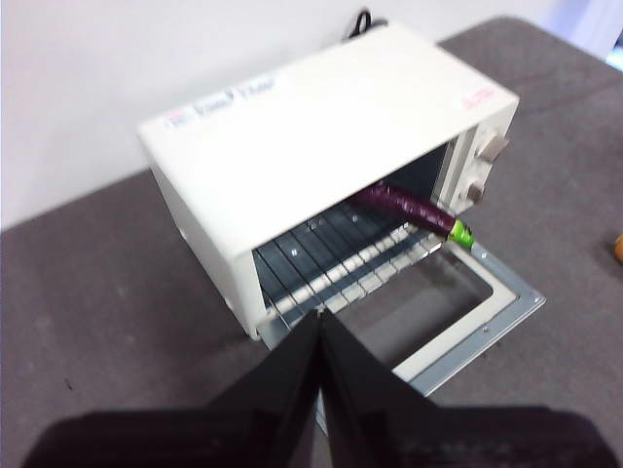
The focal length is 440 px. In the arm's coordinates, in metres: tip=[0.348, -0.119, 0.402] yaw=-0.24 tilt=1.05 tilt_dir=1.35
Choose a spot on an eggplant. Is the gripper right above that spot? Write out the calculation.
Eggplant: at (382, 197)
Spot straight below the gripper: below the picture
Offset right in the picture ≈ 0.065 m
Offset up in the picture ≈ 0.312 m
Picture right, in the arm's axes = (cos(yaw), sin(yaw)) = (cos(-0.24), sin(-0.24)) = (0.971, -0.238)
Picture up, in the arm's axes = (-sin(yaw), cos(yaw)) = (0.238, 0.971)
Move = offset right × picture right + offset up × picture up = 0.065 × (0.971, -0.238) + 0.312 × (0.238, 0.971) = (0.137, 0.287) m
Target = tip + move = (0.348, -0.119) + (0.137, 0.287) = (0.485, 0.168) m
Distance to move = √(0.137² + 0.287²) = 0.318 m
Lined up (within 0.02 m)? 0.318 ≥ 0.02, so no
